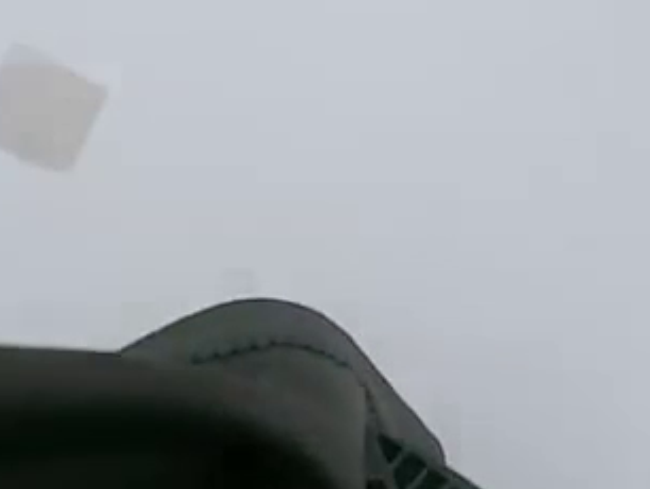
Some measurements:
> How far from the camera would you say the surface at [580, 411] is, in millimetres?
691mm.
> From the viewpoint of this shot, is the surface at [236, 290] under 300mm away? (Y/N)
N.
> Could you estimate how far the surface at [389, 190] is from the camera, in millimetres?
628mm.
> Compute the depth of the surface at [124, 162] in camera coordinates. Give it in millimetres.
596mm.
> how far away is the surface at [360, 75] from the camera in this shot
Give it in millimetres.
611mm.
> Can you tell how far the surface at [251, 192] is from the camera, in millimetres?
613mm.
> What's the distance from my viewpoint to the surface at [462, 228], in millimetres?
643mm.
